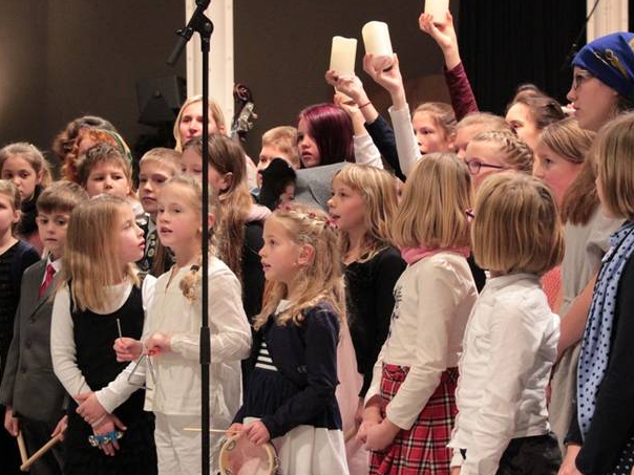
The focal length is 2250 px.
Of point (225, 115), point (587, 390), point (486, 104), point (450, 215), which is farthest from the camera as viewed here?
point (486, 104)

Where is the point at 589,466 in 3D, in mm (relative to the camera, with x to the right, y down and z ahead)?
(502, 422, 4149)

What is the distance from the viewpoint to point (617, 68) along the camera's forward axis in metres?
5.30

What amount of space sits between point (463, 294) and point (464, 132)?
1.18m

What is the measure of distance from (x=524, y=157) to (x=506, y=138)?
90 mm

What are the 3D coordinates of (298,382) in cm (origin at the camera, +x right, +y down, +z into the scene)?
(-5, 39, 599)

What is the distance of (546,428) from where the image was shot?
483 cm

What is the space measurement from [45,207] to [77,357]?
761 mm

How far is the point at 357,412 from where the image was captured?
6.39m

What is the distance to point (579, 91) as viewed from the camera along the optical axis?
5.40 meters

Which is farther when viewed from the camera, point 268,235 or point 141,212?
point 141,212

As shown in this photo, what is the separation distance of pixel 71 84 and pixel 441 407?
14.3 metres

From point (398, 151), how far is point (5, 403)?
1.61m

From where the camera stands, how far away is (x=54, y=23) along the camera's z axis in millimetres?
19515

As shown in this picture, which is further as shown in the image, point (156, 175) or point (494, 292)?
point (156, 175)

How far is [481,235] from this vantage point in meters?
4.91

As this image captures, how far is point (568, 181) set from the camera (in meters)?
5.62

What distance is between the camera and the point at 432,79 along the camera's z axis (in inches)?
626

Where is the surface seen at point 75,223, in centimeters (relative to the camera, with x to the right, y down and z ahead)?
(-75, -4, 696)

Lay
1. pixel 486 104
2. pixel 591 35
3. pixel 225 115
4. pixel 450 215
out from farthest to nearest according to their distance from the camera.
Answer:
1. pixel 486 104
2. pixel 591 35
3. pixel 225 115
4. pixel 450 215

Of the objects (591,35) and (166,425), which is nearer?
(166,425)

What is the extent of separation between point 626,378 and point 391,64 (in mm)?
2969

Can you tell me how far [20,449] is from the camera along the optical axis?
24.2ft
